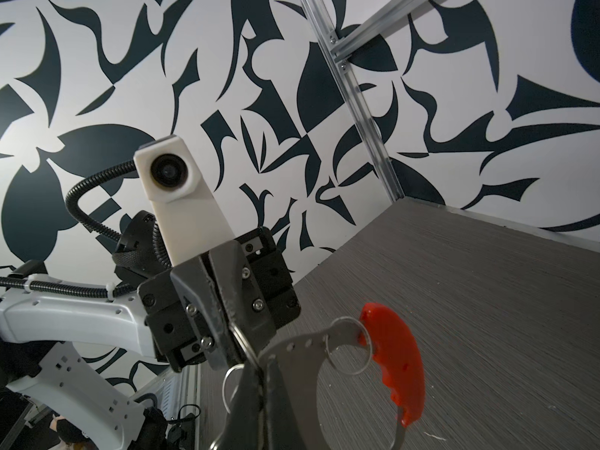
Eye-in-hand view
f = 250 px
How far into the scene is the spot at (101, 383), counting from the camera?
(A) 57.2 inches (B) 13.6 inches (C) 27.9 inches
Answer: B
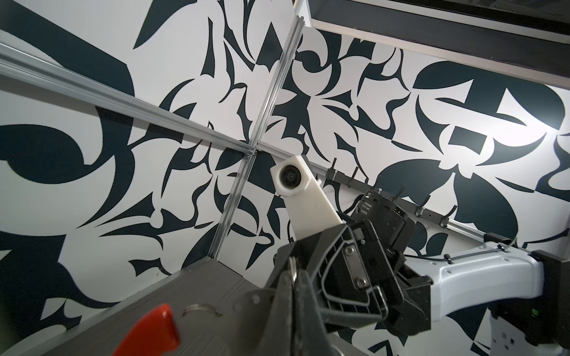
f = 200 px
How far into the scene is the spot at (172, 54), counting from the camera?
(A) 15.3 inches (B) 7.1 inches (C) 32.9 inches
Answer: A
